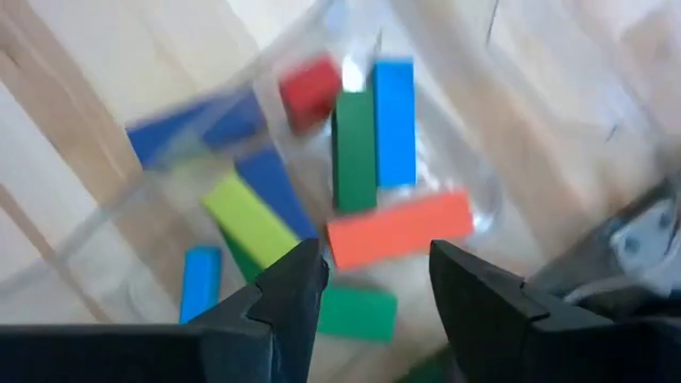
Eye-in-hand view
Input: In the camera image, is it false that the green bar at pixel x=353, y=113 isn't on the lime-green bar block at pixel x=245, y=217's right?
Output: yes
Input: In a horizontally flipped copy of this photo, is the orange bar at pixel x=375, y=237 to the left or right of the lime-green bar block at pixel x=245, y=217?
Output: left
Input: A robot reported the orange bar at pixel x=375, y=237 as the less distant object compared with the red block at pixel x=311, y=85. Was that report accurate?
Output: no
